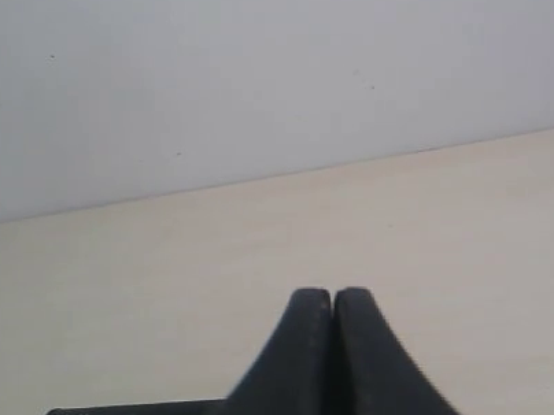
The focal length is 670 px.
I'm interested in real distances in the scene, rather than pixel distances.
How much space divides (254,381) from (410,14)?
540 millimetres

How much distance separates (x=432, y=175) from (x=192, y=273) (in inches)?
9.14

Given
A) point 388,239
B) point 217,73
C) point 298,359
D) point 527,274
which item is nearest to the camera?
point 298,359

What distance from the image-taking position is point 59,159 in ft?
2.147

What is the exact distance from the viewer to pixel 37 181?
667 millimetres

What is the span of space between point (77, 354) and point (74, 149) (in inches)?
8.95

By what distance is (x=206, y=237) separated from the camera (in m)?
0.595

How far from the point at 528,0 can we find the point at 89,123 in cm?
41.2

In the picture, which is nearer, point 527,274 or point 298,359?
point 298,359

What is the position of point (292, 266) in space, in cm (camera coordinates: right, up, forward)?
(1.2, -4.5, 52.8)

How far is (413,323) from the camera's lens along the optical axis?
442 millimetres

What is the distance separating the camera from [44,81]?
2.005 feet

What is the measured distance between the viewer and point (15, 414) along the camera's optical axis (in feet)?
1.479

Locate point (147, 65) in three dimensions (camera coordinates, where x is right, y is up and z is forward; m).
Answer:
(-0.115, 0.127, 0.603)

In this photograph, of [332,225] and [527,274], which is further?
[332,225]

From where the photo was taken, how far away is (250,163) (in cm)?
66.0

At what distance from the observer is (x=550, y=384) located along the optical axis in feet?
1.233

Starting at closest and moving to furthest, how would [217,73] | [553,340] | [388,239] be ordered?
[553,340], [388,239], [217,73]

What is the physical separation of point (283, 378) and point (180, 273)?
0.473 m

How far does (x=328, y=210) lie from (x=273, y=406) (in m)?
0.513

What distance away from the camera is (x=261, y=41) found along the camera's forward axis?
0.591m

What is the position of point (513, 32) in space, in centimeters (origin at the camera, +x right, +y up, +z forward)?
(21.3, 15.8, 58.8)

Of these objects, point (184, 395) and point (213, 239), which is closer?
point (184, 395)
